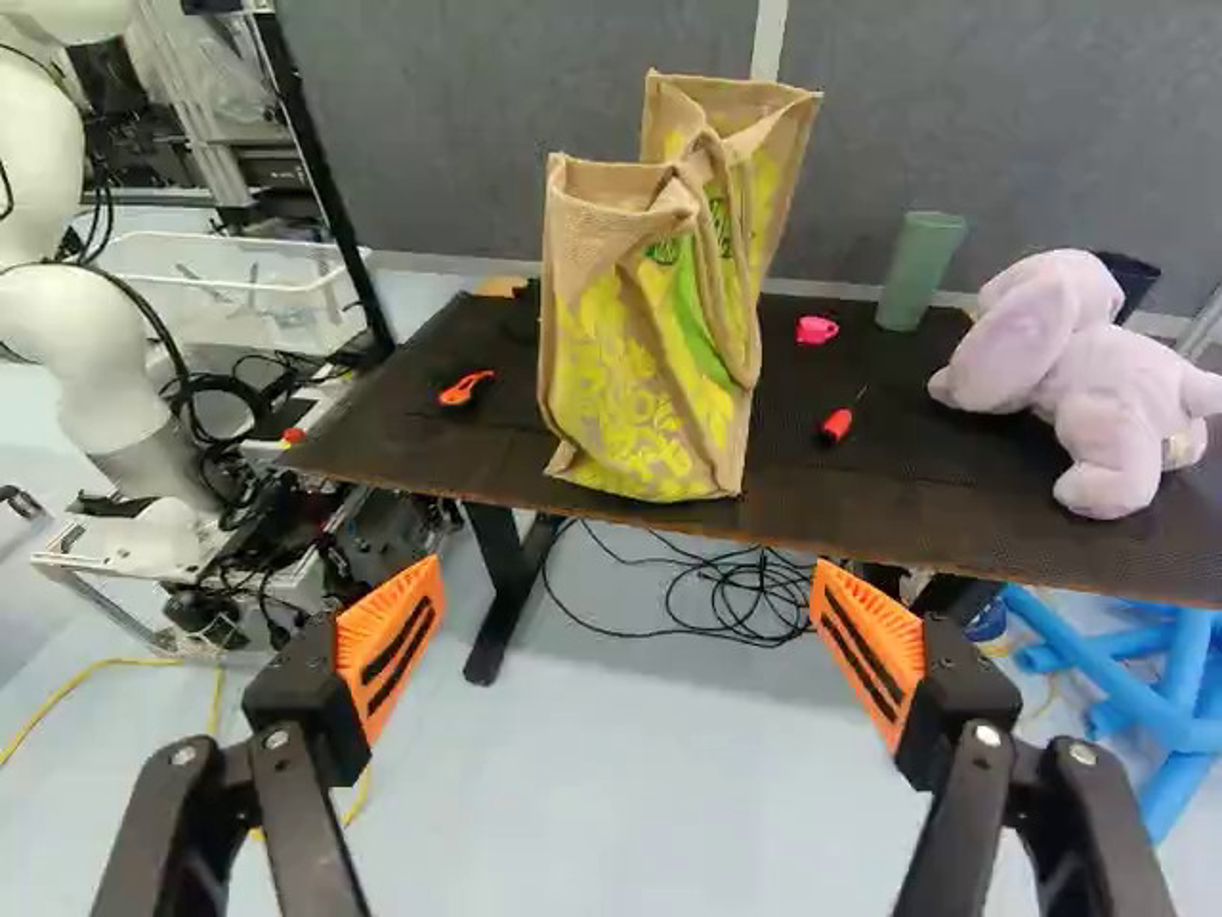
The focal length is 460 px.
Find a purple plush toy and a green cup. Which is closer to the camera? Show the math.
Purple plush toy: at (1100, 394), depth ≈ 45.7 cm
Green cup: at (921, 266), depth ≈ 70.5 cm
Compare the depths: 45.7 < 70.5
Answer: purple plush toy
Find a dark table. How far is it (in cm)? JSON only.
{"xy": [449, 430], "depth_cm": 58.3}
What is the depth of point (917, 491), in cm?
50.8
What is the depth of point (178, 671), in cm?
99.4
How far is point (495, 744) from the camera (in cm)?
89.6
